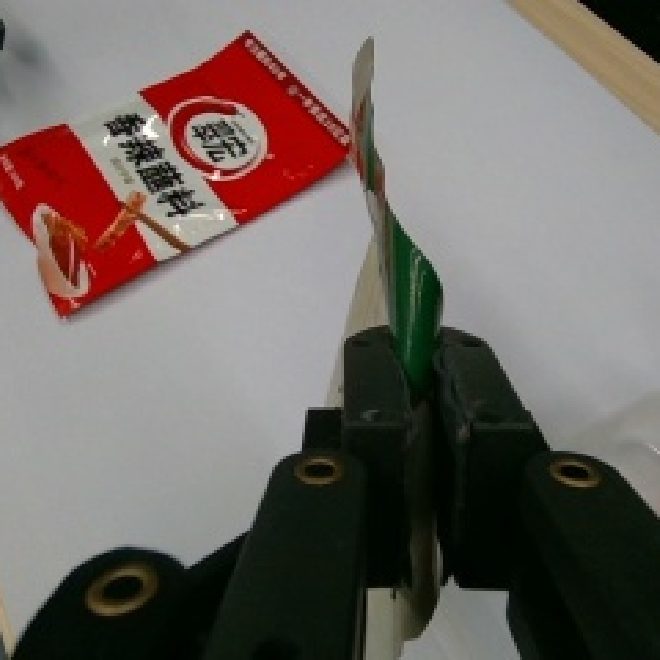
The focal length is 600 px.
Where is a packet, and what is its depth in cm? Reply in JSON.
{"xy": [127, 185], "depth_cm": 40.1}
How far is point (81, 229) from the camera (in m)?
0.379
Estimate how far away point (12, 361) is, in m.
0.355
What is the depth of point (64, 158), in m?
0.407
